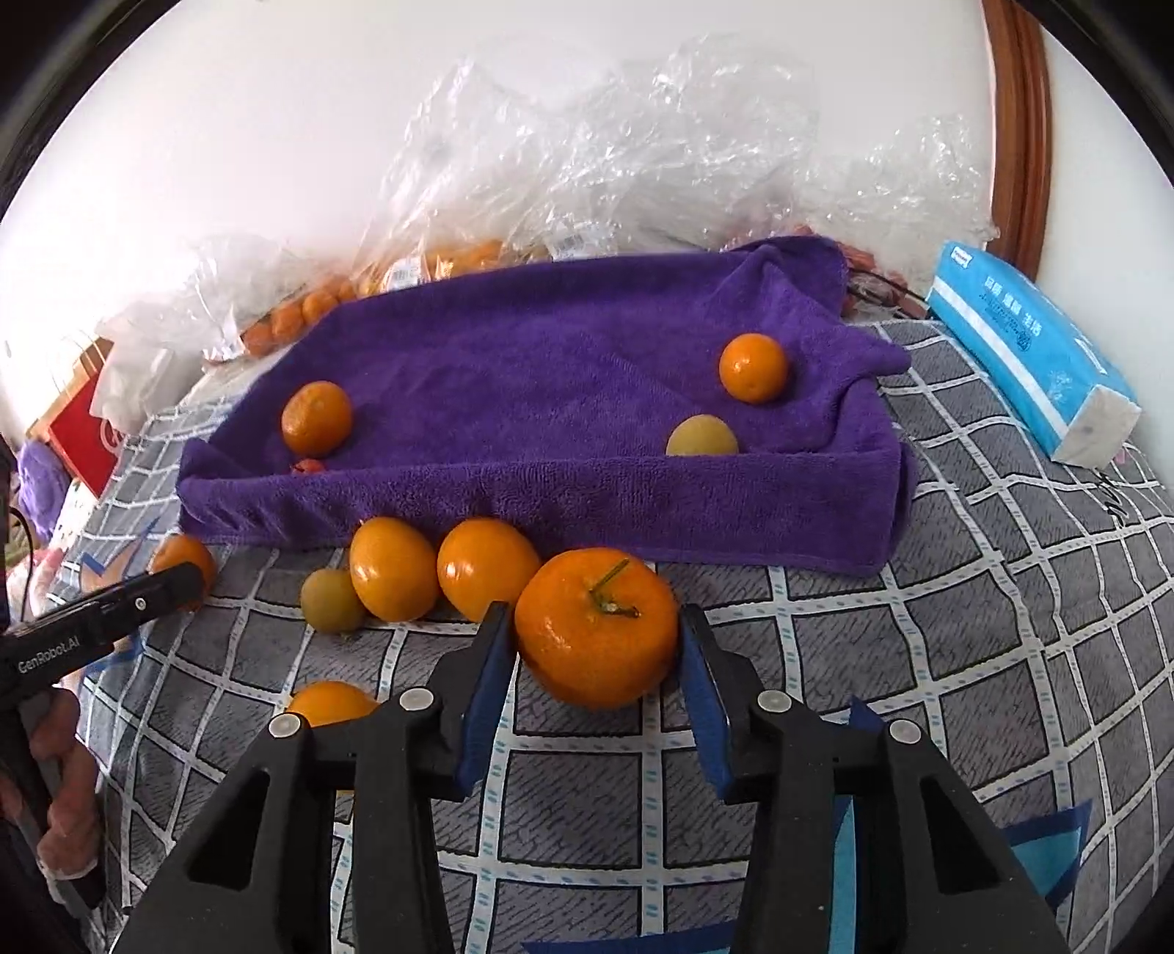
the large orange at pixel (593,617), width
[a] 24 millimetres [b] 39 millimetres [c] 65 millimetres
[b] 39 millimetres
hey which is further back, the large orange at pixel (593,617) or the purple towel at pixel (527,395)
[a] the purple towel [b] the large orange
[a] the purple towel
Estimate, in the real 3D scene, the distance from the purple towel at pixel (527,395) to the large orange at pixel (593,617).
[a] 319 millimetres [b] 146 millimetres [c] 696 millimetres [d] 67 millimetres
[b] 146 millimetres
